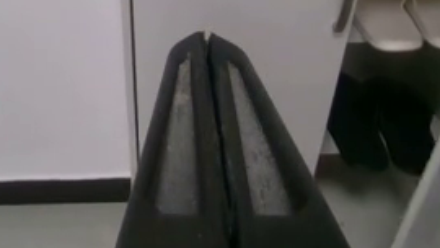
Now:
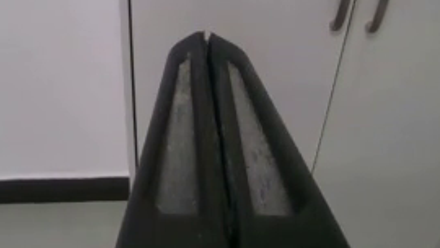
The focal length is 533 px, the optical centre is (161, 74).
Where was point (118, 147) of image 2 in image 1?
[119, 148]
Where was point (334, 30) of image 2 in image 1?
[337, 31]
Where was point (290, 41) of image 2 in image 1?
[293, 42]
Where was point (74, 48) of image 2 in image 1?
[75, 49]
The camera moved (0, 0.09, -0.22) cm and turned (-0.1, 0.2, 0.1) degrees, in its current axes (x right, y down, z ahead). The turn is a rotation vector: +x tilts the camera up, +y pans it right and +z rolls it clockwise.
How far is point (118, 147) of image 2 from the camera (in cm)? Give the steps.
In image 1: (119, 148)
Lens distortion: small
With the camera's turn undone = (119, 148) rotated by (0.1, -0.2, -0.1) degrees = (117, 147)
Parallax in x = 117 - 118 = -1 px, too small to triangulate
Depth by eye ≈ 107.6 cm
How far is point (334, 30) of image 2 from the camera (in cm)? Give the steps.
In image 1: (337, 31)
Lens distortion: small
With the camera's turn undone = (337, 31) rotated by (0.1, -0.2, -0.1) degrees = (335, 30)
Parallax in x = 335 - 334 = 1 px, too small to triangulate
Depth by eye ≈ 58.4 cm
